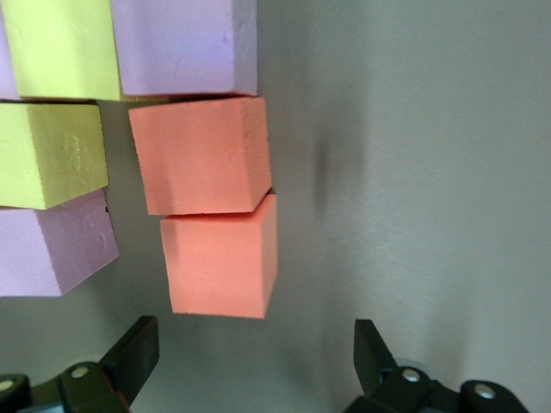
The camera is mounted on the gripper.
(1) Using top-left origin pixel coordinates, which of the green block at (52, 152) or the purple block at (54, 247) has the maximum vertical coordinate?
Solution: the purple block
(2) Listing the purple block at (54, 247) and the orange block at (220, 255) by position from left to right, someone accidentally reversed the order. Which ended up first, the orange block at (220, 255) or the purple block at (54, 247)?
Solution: the orange block
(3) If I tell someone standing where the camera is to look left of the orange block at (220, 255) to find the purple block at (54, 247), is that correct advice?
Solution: yes
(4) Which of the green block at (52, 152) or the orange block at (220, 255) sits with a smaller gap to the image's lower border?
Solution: the orange block
